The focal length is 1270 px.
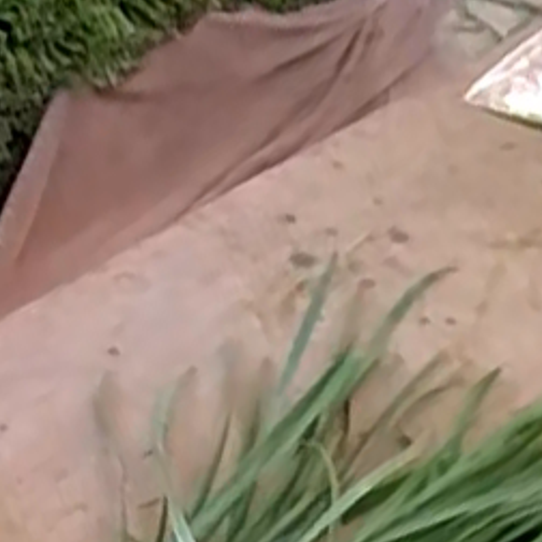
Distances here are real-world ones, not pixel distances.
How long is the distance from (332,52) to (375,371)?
1.022 metres

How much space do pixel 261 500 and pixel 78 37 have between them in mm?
846

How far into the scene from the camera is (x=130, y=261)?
713mm

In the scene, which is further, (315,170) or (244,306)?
(315,170)

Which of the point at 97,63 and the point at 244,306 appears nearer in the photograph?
the point at 244,306

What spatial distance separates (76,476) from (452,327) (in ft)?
0.758

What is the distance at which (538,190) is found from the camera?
80.8 cm

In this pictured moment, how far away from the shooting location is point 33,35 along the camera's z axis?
50.54 inches

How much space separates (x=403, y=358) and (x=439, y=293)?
6.6 centimetres

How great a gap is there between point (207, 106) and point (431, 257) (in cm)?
80.0

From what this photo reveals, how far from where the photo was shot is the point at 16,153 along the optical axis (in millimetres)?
1362

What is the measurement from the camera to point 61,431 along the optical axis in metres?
0.588

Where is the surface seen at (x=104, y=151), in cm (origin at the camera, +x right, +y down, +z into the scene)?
(-18.8, -13.4, 141.7)

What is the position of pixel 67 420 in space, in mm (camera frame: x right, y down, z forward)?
(-96, 71, 594)

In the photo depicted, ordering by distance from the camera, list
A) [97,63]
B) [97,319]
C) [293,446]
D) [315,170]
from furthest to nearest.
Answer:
[97,63], [315,170], [97,319], [293,446]

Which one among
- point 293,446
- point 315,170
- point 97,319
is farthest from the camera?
point 315,170

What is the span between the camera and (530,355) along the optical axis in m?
0.672

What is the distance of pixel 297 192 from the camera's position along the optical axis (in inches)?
30.90

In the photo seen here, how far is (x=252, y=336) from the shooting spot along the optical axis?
0.663 metres

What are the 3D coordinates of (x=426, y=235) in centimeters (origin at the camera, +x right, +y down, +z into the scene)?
(9.3, -2.1, 76.9)

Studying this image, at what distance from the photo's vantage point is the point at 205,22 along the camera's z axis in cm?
145.7

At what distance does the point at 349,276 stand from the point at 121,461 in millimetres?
198
